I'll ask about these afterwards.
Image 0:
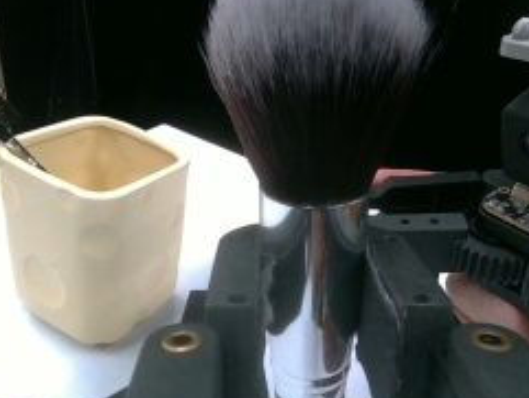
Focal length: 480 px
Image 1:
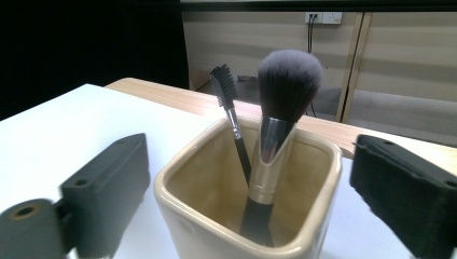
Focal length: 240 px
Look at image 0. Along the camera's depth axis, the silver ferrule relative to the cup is closer.
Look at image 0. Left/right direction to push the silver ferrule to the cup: left.
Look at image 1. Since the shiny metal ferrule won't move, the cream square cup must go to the right in the image to meet it.
